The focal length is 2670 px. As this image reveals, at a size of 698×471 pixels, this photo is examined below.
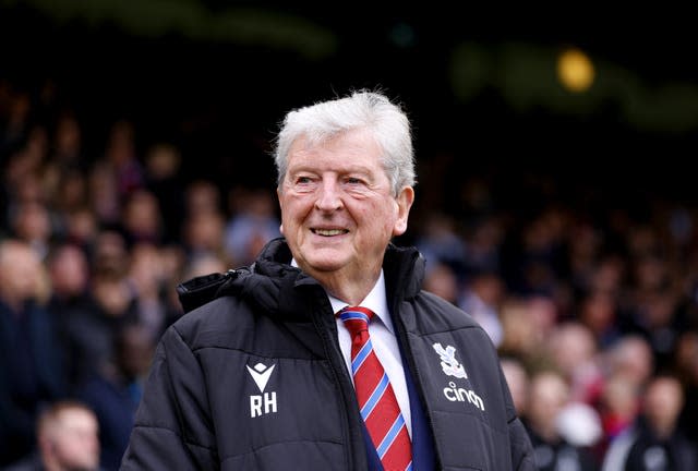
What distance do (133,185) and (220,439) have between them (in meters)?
14.5

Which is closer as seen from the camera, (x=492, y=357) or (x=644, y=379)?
(x=492, y=357)

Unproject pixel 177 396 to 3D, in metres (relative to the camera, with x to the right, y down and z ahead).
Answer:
(-0.36, 0.34, 5.66)

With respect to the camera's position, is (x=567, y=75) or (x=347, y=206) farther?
(x=567, y=75)

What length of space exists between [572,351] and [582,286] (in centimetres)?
612

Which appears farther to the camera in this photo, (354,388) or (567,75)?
(567,75)

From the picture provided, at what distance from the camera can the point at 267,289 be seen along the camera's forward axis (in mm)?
5887

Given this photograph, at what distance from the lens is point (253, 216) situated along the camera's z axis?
2058 cm

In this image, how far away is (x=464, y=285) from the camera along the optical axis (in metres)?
21.7

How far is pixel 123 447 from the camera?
13.8m

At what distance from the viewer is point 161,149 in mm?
21297

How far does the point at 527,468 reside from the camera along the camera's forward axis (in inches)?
248

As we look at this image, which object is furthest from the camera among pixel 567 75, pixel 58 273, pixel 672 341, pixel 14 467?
pixel 567 75

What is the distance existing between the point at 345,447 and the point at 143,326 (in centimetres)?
954

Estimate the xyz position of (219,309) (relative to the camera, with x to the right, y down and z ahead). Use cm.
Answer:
(-29, 16, 596)

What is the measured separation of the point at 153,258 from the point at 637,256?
36.8ft

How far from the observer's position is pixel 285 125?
6.18 m

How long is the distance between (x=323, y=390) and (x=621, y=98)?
30.3 m

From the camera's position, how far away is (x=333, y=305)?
6074 mm

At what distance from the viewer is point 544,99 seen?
113 ft

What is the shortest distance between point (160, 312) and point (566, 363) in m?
3.81

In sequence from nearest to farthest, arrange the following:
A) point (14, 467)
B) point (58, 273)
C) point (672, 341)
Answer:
point (14, 467) < point (58, 273) < point (672, 341)

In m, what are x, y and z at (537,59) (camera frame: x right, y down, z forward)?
(2.45, -2.29, 34.72)
